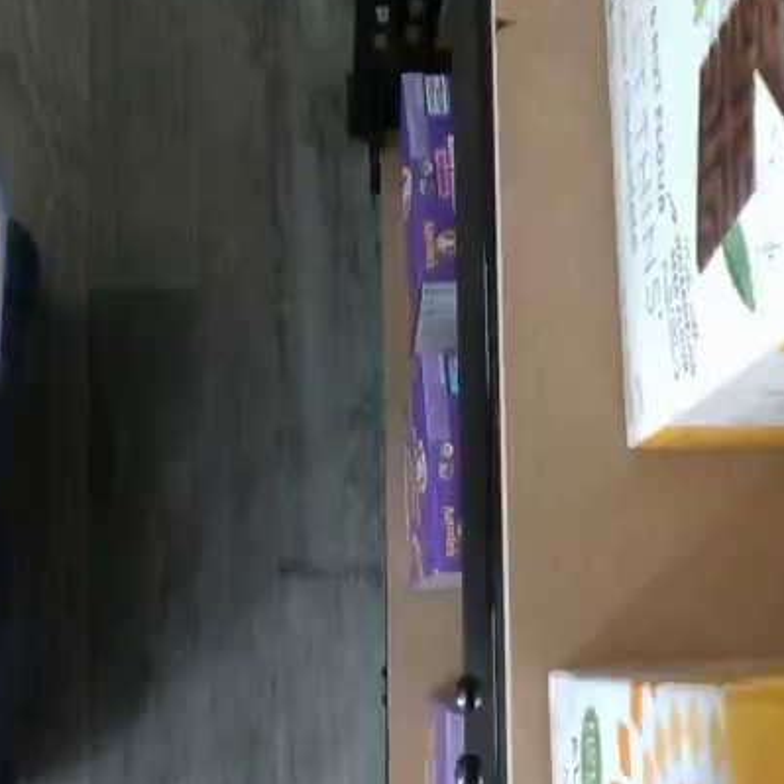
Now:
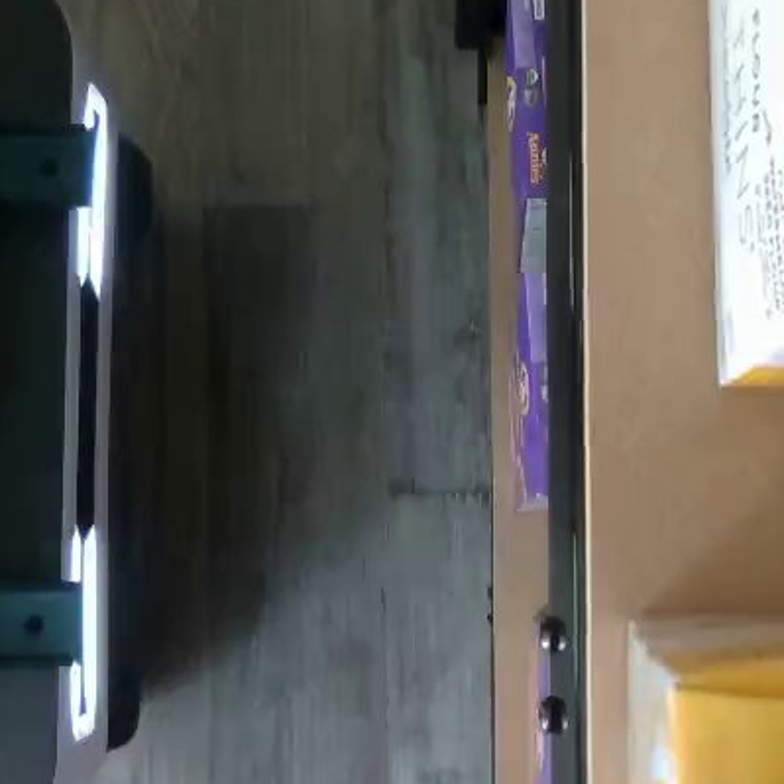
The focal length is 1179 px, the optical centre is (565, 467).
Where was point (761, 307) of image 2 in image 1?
[669, 370]
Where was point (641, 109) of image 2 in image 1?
[551, 191]
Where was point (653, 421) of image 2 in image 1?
[567, 480]
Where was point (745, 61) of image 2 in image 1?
[649, 150]
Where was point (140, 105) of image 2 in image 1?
[27, 188]
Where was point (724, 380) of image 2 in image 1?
[633, 442]
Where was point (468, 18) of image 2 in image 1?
[360, 109]
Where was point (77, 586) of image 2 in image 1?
out of view
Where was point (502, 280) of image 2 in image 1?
[395, 361]
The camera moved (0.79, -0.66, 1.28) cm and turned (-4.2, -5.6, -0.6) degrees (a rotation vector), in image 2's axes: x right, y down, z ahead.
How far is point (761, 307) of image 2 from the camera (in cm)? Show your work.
In image 1: (669, 370)
Lens distortion: small
With the camera's turn undone = (669, 370) rotated by (4.2, 5.6, 0.6) degrees = (790, 282)
Shift in x = 790 − 761 = 29 px
Pixels from centre = 790 − 565 = 225 px
Depth = (focal length × move right − pixels from centre × move ahead) ÷ shift = (1179 × 0.79 − 225 × 1.28) ÷ 29 = (931.41 − 288) ÷ 29 = 643.41 ÷ 29 = 22.2 cm
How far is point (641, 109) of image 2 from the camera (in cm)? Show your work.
In image 1: (551, 191)
Lens distortion: small
With the camera's turn undone = (551, 191) rotated by (4.2, 5.6, 0.6) degrees = (671, 97)
Shift in x = 671 − 641 = 30 px
Pixels from centre = 671 − 565 = 106 px
Depth = (focal length × move right − pixels from centre × move ahead) ÷ shift = (1179 × 0.79 − 106 × 1.28) ÷ 30 = (931.41 − 135.68) ÷ 30 = 795.73 ÷ 30 = 26.5 cm
